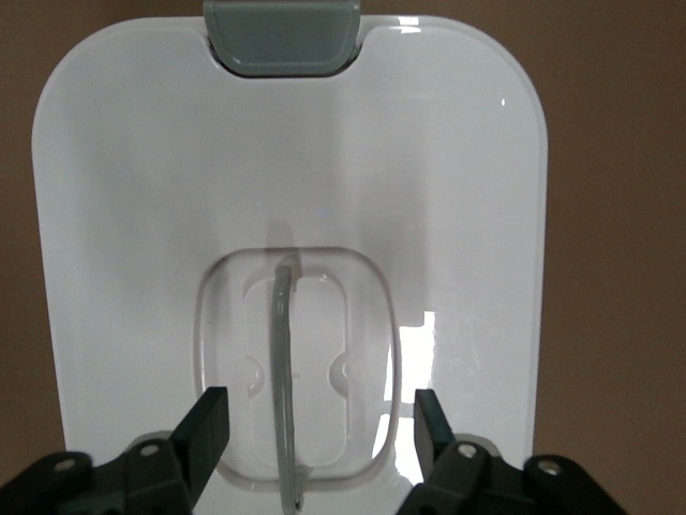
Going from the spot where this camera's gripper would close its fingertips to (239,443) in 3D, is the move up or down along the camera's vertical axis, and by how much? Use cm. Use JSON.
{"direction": "down", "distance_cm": 3.0}

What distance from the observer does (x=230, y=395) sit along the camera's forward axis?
0.676 feet

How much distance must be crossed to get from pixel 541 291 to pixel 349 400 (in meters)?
0.108

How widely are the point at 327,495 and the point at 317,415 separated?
45mm

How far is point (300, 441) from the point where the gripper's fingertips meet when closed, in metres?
0.056

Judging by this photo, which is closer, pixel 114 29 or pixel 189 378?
pixel 114 29

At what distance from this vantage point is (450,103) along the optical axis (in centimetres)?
18.0

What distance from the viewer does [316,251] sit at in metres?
0.193

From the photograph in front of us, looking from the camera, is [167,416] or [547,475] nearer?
[547,475]

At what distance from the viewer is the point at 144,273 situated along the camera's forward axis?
0.192 m

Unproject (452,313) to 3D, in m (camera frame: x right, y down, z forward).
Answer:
(0.051, 0.025, 0.197)

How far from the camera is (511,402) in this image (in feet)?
0.672

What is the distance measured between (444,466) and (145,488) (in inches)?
2.76

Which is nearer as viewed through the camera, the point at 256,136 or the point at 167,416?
the point at 256,136

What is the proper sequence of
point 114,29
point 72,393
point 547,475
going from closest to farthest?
point 547,475
point 114,29
point 72,393

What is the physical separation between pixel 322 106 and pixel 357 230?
56 mm

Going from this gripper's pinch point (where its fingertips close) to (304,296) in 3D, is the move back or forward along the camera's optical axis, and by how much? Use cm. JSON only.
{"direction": "forward", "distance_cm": 3.2}

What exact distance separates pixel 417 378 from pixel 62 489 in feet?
0.485

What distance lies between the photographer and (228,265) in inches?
7.62

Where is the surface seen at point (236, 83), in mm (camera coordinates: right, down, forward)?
(-47, -76, 177)

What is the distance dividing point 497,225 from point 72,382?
0.216m

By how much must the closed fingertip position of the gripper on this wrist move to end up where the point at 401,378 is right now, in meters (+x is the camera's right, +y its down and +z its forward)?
(0.037, -0.005, 0.040)

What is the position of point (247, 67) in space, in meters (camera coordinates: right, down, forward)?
(-0.042, -0.082, 0.174)

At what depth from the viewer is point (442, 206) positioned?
0.188m

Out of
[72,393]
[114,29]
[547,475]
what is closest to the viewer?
[547,475]

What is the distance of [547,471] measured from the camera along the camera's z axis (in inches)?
3.93

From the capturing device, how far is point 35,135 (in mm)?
181
